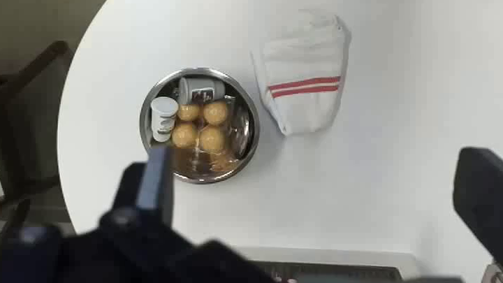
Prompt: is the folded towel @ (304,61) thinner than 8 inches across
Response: yes

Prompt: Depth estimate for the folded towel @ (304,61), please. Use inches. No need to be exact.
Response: Its depth is about 35 inches.

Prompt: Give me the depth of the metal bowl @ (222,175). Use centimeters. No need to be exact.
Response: Estimated at 90 centimeters.

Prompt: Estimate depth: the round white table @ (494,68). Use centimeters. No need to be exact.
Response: Estimated at 90 centimeters.

